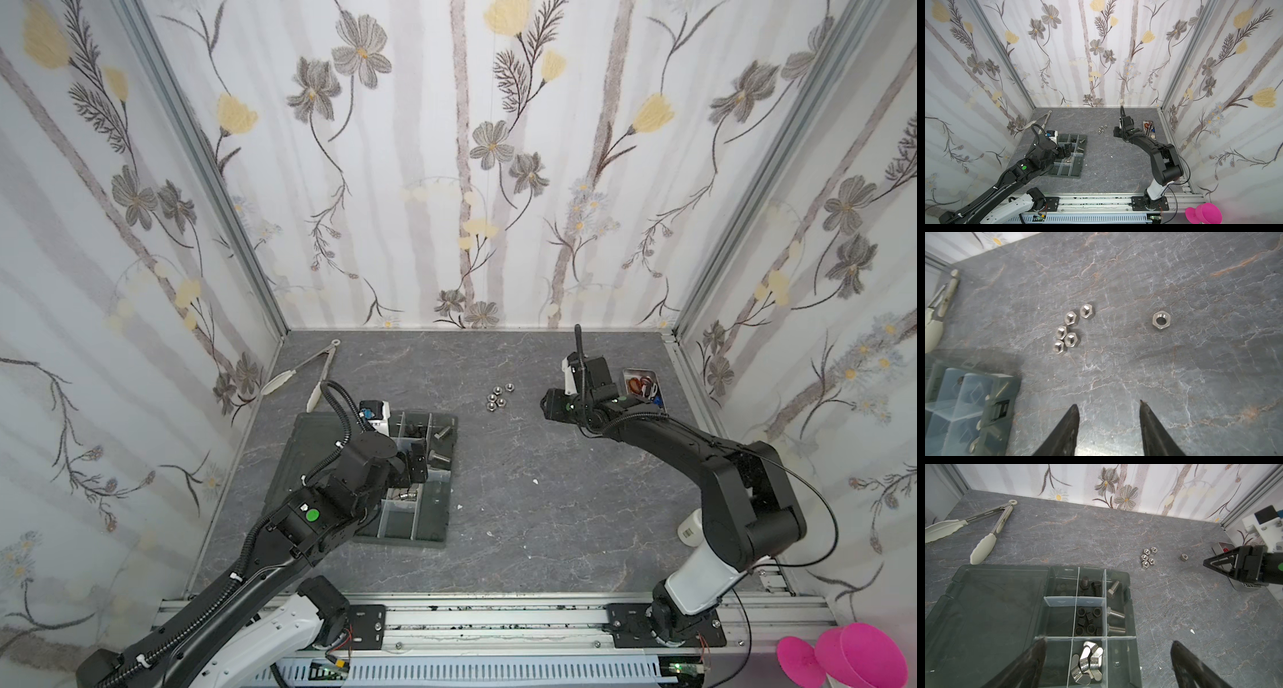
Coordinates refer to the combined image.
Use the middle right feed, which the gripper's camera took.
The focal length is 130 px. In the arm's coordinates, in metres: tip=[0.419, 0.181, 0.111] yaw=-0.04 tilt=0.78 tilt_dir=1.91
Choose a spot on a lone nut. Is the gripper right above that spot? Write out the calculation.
Lone nut: pixel (1161, 320)
Going straight down, the gripper lands at: (1130, 392)
Error right in the image ≈ 0.050 m
Error up in the image ≈ 0.096 m
Image right, in the arm's axes = (cos(yaw), sin(yaw)) = (cos(-0.04), sin(-0.04)) = (0.999, -0.040)
Image up, in the arm's axes = (-sin(yaw), cos(yaw)) = (0.040, 0.999)
Move = error right × image right + error up × image up = 0.050 × (0.999, -0.040) + 0.096 × (0.040, 0.999) = (0.054, 0.094) m
New position = tip + move = (0.419, 0.181) + (0.054, 0.094) = (0.473, 0.275) m
Distance to move = √(0.054² + 0.094²) = 0.108 m
Lined up (within 0.02 m)? 0.108 ≥ 0.02, so no
